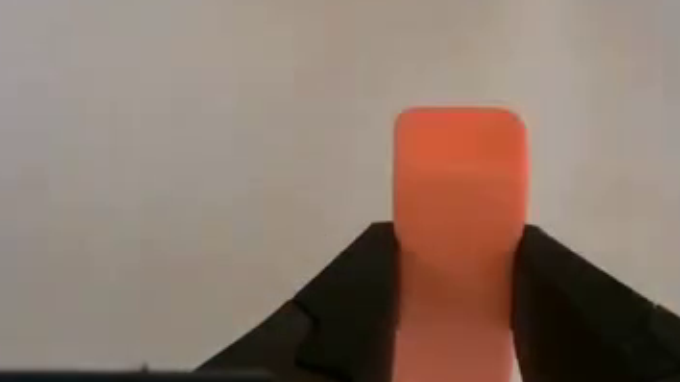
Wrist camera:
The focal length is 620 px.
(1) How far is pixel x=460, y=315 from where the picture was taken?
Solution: 0.098 m
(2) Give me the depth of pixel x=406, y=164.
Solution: 0.094 m
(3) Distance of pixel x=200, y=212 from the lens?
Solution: 0.175 m
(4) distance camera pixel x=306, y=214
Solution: 0.188 m
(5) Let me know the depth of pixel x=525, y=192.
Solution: 0.094 m
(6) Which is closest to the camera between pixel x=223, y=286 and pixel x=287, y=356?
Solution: pixel x=287, y=356
